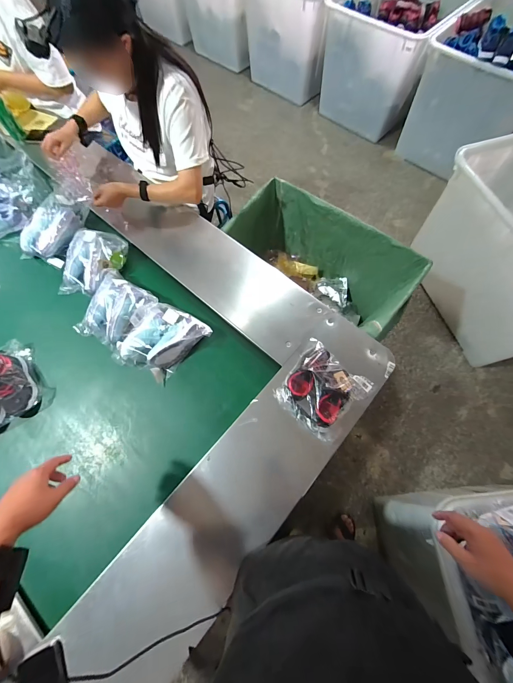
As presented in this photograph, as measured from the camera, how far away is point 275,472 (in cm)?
71.1

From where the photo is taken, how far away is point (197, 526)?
0.654m

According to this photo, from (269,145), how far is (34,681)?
9.011ft

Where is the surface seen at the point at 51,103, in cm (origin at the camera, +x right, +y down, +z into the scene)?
(-89.4, -103.6, 121.0)

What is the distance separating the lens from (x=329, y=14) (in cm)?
179.8

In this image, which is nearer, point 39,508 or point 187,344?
point 39,508

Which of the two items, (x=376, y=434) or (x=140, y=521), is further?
(x=376, y=434)

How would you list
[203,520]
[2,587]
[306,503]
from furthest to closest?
1. [306,503]
2. [203,520]
3. [2,587]

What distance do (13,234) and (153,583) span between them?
1.195 meters

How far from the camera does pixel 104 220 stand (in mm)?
1018

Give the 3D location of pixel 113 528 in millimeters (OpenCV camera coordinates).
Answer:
(-349, 454, 676)

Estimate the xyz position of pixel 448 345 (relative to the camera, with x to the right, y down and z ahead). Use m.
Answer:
(1.109, 0.025, 1.607)

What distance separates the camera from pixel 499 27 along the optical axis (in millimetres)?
1341

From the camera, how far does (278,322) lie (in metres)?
0.871

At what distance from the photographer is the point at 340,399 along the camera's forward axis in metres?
0.681

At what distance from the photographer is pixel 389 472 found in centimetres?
134.3

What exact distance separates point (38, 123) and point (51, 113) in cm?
8.1

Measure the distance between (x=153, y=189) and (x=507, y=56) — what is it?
1.895 m

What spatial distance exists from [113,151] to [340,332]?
1.619m

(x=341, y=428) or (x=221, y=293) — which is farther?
(x=221, y=293)

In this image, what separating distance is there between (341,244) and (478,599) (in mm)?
1198

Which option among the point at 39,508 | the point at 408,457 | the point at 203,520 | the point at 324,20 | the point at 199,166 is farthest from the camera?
the point at 324,20

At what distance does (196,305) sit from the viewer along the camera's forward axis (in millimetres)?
889
